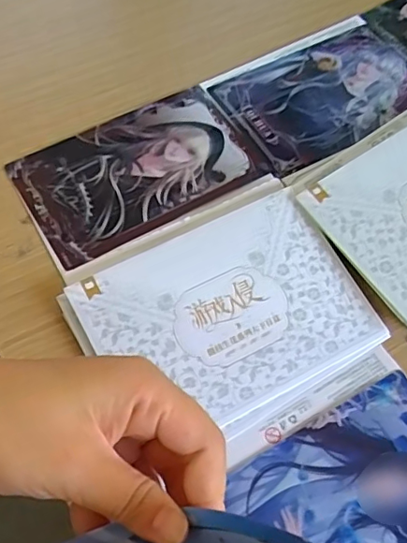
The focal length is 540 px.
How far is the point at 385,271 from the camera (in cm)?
36.4

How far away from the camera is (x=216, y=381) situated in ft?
1.087

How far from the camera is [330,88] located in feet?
1.553

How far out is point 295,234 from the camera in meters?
0.381

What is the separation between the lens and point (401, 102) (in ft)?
1.539

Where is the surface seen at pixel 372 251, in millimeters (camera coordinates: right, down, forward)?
(115, -13, 371)

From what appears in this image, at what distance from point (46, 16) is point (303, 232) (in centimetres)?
32.0

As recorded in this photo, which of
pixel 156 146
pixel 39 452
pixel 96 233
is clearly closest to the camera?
pixel 39 452

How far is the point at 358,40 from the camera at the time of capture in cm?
50.7

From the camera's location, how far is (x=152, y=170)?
421 millimetres

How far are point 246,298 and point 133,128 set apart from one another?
6.95 inches

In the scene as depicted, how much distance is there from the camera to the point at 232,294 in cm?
35.6

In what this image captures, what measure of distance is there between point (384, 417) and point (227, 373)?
101 mm

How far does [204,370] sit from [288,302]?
0.241 feet

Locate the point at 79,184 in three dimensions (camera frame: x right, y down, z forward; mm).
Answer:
(-93, -64, 411)

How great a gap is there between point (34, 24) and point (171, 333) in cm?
32.9

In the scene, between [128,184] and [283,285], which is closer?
[283,285]

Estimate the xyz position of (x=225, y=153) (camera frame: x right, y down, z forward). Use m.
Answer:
(0.017, -0.092, 0.431)

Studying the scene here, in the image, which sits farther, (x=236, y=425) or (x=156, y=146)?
(x=156, y=146)

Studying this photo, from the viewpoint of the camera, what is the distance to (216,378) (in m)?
0.332

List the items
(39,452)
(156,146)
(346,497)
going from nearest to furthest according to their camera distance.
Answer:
(39,452)
(346,497)
(156,146)

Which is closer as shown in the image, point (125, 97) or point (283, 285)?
point (283, 285)

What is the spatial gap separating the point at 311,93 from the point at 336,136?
49 millimetres
